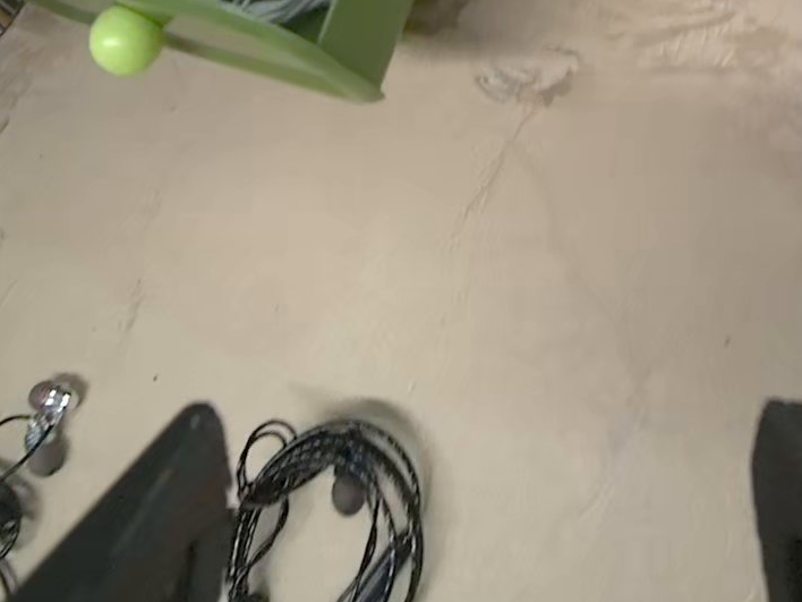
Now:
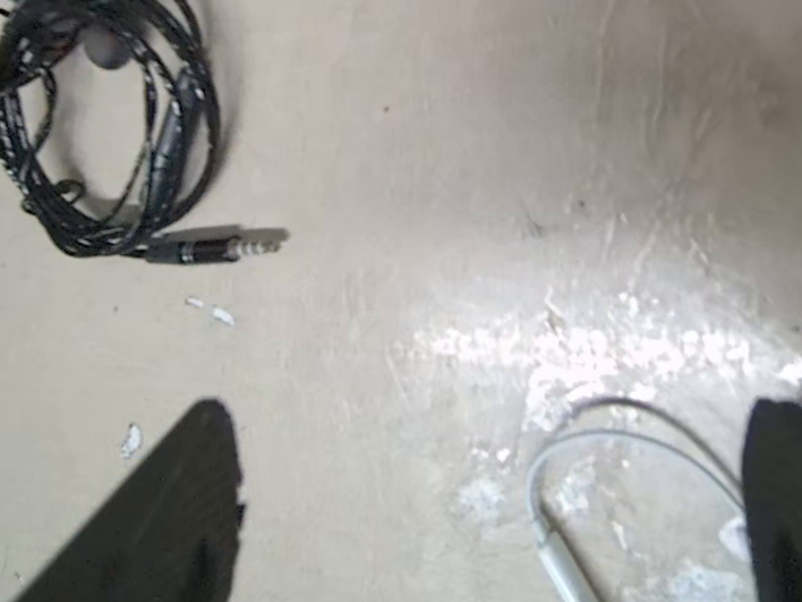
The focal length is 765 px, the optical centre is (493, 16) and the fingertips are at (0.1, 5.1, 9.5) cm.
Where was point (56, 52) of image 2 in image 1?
[297, 481]
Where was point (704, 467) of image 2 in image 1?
out of view
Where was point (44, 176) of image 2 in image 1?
[246, 585]
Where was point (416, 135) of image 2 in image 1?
out of view
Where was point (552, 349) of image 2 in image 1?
out of view
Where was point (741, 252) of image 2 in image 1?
out of view
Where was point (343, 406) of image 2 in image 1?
out of view
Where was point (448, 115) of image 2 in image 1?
out of view
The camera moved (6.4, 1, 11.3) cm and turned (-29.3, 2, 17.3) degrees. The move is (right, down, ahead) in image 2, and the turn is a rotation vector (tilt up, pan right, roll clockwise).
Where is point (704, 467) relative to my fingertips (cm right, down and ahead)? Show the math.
Match in image 1: out of view, so can't triangulate
Depth ≈ 14.7 cm
Right of the camera ≈ 4.1 cm
Down from the camera ≈ 8.1 cm
Offset = (right, down, depth) - fingertips = (4.1, 8.1, 14.7) - (0.1, 5.1, 9.5) = (4.0, 3.0, 5.2) cm
Between the fingers? no
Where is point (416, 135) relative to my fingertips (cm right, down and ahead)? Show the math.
Match in image 1: out of view, so can't triangulate
Depth ≈ 17.0 cm
Right of the camera = (x - centre x) * depth / focal length = (416 - 493) * 17.0 / 765 = -1.7 cm
Down from the camera = (y - centre y) * depth / focal length = (135 - 16) * 17.0 / 765 = 2.6 cm
Offset = (right, down, depth) - fingertips = (-1.7, 2.6, 17.0) - (0.1, 5.1, 9.5) = (-1.8, -2.5, 7.5) cm
Between the fingers? no
